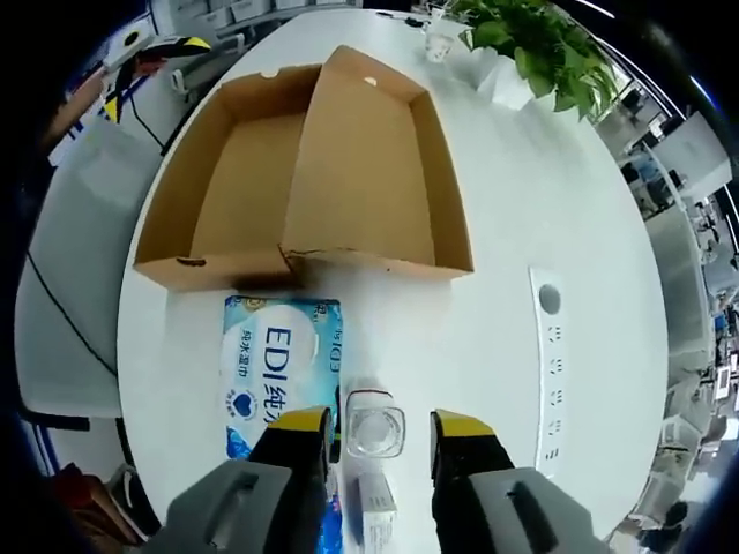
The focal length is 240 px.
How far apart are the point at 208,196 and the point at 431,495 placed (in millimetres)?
444

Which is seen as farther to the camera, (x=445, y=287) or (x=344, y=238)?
(x=445, y=287)

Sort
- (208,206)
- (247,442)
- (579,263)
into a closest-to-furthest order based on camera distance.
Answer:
1. (247,442)
2. (208,206)
3. (579,263)

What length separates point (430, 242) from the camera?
0.248m

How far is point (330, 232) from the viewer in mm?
170

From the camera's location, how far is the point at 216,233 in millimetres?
228

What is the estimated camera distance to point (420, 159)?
26.8cm

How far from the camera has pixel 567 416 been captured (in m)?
0.233

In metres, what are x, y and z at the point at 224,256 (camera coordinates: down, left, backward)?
(-0.028, 0.106, -0.139)

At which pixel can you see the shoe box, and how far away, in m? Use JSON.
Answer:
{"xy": [311, 173], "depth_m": 0.165}

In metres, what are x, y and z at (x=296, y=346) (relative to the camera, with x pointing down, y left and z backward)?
(0.034, 0.058, -0.158)

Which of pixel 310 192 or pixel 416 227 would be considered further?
pixel 416 227

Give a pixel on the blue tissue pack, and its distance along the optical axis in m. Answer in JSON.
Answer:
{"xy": [281, 375], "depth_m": 0.150}

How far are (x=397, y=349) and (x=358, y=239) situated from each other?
0.356 feet

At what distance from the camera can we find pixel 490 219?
27.4 centimetres

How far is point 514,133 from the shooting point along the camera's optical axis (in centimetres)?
33.3

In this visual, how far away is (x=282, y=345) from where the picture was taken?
0.512 ft

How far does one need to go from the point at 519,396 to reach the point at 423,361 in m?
0.128

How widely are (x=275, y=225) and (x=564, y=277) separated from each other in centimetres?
37.7

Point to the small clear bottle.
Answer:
(375, 425)
